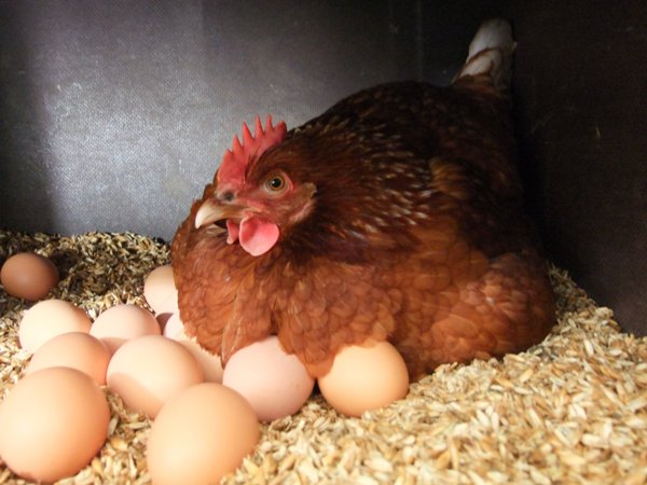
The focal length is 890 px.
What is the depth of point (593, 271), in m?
0.56
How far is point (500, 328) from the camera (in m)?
0.49
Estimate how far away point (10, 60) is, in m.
0.71
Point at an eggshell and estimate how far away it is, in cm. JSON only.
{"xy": [151, 372], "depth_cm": 47.7}
